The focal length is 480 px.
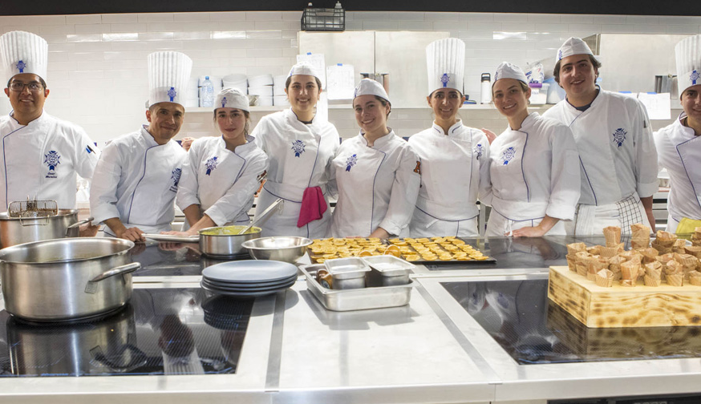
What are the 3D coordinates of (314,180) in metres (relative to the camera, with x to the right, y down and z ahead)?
(-0.23, -0.13, 3.07)

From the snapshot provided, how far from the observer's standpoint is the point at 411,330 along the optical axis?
3.52ft

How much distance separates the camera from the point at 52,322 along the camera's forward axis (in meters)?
1.09

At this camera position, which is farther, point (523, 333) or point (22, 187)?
point (22, 187)

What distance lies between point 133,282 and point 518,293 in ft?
3.70

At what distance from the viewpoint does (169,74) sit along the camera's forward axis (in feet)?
9.23

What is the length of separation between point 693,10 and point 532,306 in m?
5.60

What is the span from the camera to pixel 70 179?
9.99ft

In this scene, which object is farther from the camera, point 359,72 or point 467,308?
point 359,72

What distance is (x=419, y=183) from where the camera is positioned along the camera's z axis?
2817mm

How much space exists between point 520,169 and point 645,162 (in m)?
0.77

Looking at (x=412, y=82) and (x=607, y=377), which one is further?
(x=412, y=82)

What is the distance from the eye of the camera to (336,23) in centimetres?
454

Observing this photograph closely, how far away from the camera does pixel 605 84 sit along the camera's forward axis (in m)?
4.70

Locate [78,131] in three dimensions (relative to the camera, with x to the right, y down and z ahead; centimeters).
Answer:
(-173, -45, 302)

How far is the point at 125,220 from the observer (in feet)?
8.67

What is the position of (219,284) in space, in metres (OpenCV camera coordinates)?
(-0.34, 0.21, 1.24)

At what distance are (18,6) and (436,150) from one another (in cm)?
451

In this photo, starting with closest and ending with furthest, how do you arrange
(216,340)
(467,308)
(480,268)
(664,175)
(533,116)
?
1. (216,340)
2. (467,308)
3. (480,268)
4. (533,116)
5. (664,175)

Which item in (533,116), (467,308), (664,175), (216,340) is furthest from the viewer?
(664,175)

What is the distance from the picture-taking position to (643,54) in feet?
15.4

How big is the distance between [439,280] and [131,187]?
6.24ft

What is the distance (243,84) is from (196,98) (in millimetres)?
454
